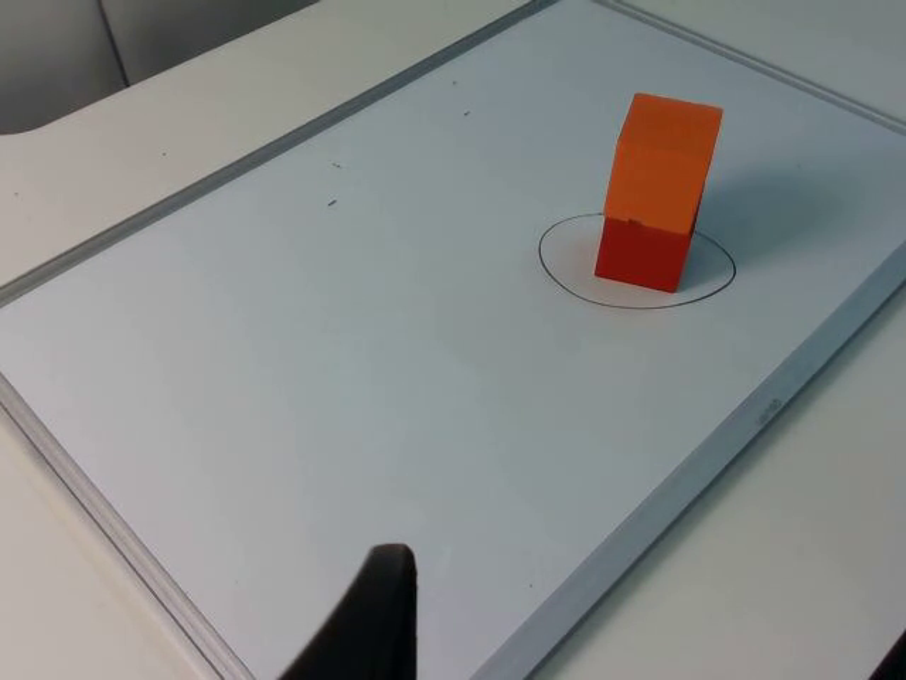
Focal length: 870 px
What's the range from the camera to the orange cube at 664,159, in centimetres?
46 centimetres, roughly.

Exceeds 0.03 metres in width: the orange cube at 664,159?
yes

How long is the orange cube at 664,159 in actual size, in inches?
That's around 4 inches.

